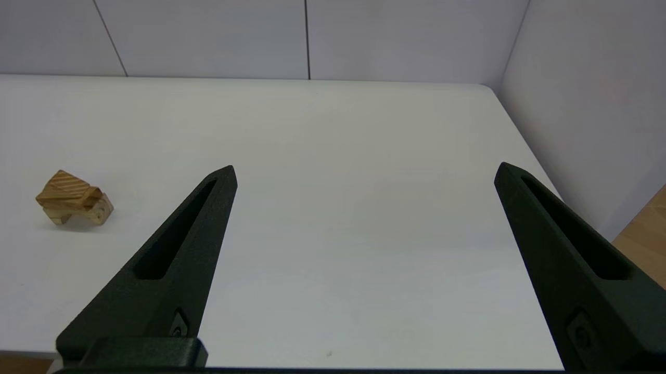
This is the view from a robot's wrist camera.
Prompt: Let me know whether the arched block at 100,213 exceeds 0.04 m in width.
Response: Yes

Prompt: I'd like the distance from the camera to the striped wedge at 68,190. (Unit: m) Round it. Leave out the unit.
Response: 0.41

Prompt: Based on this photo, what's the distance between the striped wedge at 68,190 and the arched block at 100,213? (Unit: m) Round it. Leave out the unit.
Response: 0.04

